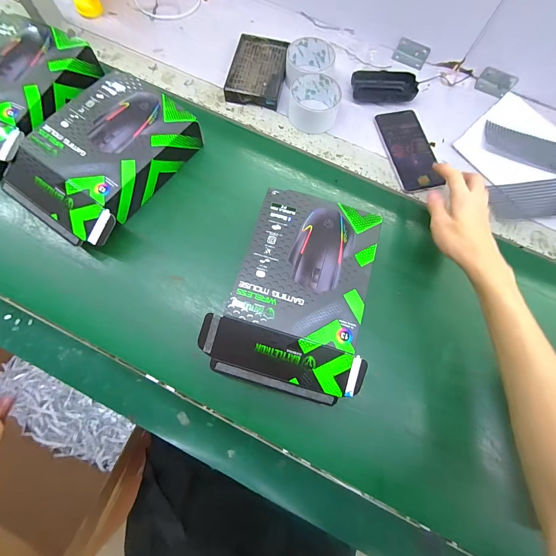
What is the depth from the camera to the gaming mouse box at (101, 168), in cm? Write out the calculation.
Edge pixels: (39, 219), (165, 95)
Physical size across the line of sight ≈ 25.9 cm
Size in pixels = √((165 - 39)² + (219 - 95)²) = 177 px
Focal length ≈ 280 px
Distance = focal length × physical size / size in pixels = 280 × 25.9 / 177 = 41.0 cm
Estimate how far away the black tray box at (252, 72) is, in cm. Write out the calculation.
Edge pixels: (262, 37), (248, 104)
Physical size across the line of sight ≈ 12.2 cm
Size in pixels = √((262 - 248)² + (104 - 37)²) = 68 px
Distance = focal length × physical size / size in pixels = 280 × 12.2 / 68 = 50.2 cm
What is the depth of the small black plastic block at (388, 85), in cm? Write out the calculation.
Edge pixels: (351, 87), (418, 87)
Physical size across the line of sight ≈ 11.7 cm
Size in pixels = 418 - 351 = 67 px
Distance = focal length × physical size / size in pixels = 280 × 11.7 / 67 = 48.9 cm
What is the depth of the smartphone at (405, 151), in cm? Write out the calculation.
Edge pixels: (393, 112), (424, 190)
Physical size across the line of sight ≈ 13.9 cm
Size in pixels = √((424 - 393)² + (190 - 112)²) = 84 px
Distance = focal length × physical size / size in pixels = 280 × 13.9 / 84 = 46.3 cm
